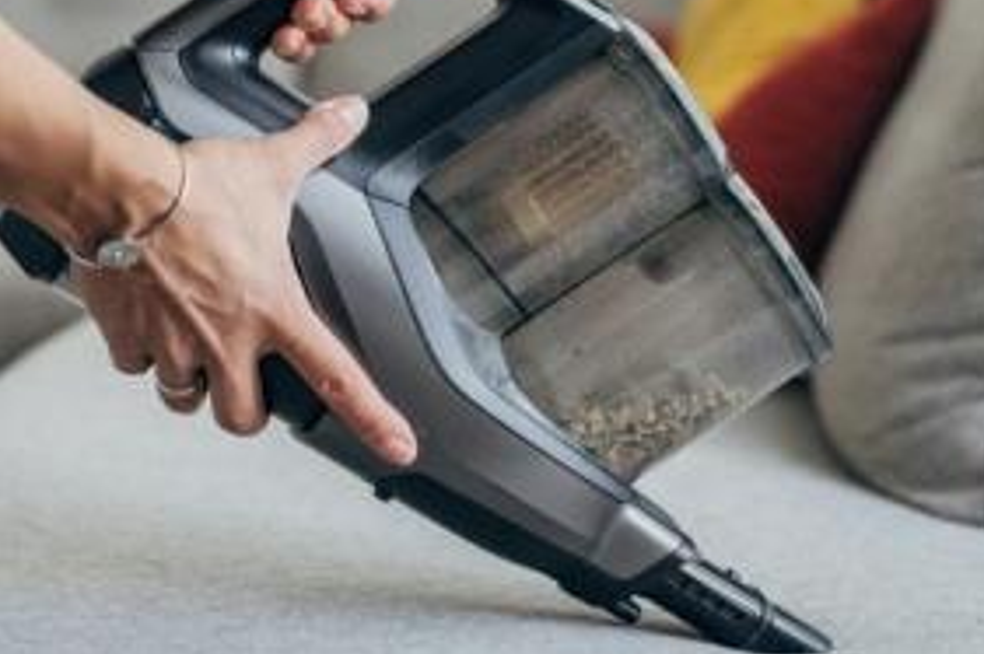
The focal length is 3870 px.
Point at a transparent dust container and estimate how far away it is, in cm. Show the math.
Location: (614, 267)
Opposite edges: (502, 117), (730, 414)
Size in pixels = sqrt((730 - 502)^2 + (414 - 117)^2) = 374 px
True size: about 17.5 cm
Distance from the camera = focal length * true size / size in pixels = 3870 * 17.5 / 374 = 181.1 cm
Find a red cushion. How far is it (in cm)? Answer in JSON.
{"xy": [828, 110], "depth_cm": 228.3}
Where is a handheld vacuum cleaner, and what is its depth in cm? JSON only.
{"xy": [516, 271], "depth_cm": 180.7}
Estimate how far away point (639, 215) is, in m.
1.81
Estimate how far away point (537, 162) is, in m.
1.80
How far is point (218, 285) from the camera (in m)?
1.66
